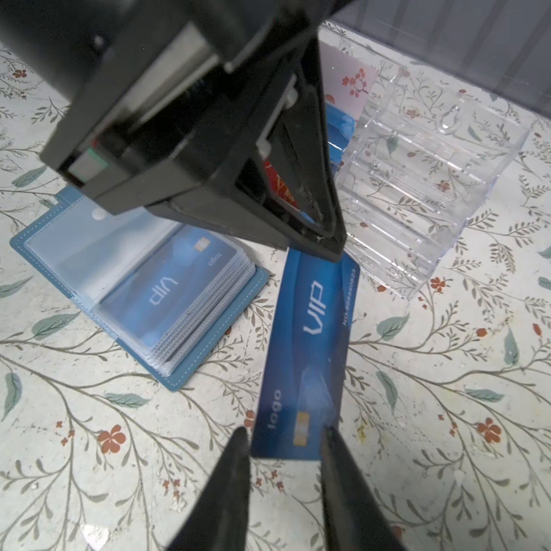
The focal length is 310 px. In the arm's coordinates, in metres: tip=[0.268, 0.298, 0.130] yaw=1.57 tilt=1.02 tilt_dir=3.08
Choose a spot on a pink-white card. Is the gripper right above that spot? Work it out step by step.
Pink-white card: pixel (354, 81)
Going straight down, the gripper lands at: (281, 447)
Error right in the picture: about 0.058 m
Error up in the picture: about 0.234 m
Picture right, in the arm's axes = (cos(yaw), sin(yaw)) = (cos(1.57), sin(1.57)) = (0.001, 1.000)
Picture up, in the arm's axes = (-sin(yaw), cos(yaw)) = (-1.000, 0.001)
Move = error right * picture right + error up * picture up = 0.058 * (0.001, 1.000) + 0.234 * (-1.000, 0.001) = (-0.234, 0.058) m
Goal = tip + move = (0.268, 0.298) + (-0.234, 0.058) = (0.034, 0.356) m
Length of the move = sqrt((-0.234)^2 + 0.058^2) = 0.241 m
Lined up (within 0.02 m)? 0.241 >= 0.02, so no
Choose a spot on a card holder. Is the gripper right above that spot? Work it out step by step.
Card holder: pixel (53, 239)
Going straight down, the gripper lands at: (281, 447)
Error right in the picture: about -0.151 m
Error up in the picture: about 0.124 m
Picture right, in the arm's axes = (cos(yaw), sin(yaw)) = (cos(1.57), sin(1.57)) = (0.001, 1.000)
Picture up, in the arm's axes = (-sin(yaw), cos(yaw)) = (-1.000, 0.001)
Move = error right * picture right + error up * picture up = -0.151 * (0.001, 1.000) + 0.124 * (-1.000, 0.001) = (-0.124, -0.151) m
Goal = tip + move = (0.268, 0.298) + (-0.124, -0.151) = (0.144, 0.147) m
Length of the move = sqrt((-0.124)^2 + (-0.151)^2) = 0.195 m
Lined up (within 0.02 m)? 0.195 >= 0.02, so no
